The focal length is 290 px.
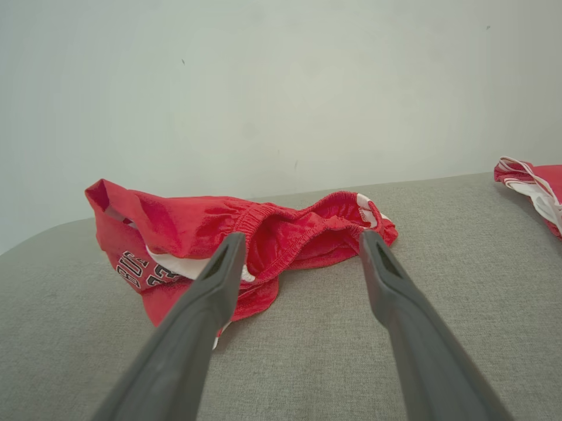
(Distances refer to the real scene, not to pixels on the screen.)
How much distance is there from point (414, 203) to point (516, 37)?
38.5 cm

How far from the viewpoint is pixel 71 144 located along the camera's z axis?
764mm

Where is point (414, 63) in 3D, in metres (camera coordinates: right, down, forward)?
(0.246, -0.273, 0.504)

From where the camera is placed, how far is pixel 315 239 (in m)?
0.27

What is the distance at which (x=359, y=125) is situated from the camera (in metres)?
0.58

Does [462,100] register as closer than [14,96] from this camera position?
Yes

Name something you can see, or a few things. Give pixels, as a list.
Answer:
- garment (219, 234)

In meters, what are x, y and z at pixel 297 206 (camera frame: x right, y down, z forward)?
(0.024, -0.006, 0.425)

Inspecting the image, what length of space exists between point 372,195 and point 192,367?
0.38 meters

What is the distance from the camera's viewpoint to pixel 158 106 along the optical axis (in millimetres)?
659

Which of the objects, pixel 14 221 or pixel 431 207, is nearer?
pixel 431 207

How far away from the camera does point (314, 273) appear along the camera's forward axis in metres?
0.28

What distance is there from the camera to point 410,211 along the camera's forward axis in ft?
1.13

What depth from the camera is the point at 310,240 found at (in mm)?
273

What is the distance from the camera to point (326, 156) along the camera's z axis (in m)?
0.62

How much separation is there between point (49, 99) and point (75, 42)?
0.17m

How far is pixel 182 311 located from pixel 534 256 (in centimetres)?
29.8

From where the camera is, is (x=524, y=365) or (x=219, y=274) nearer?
(x=219, y=274)
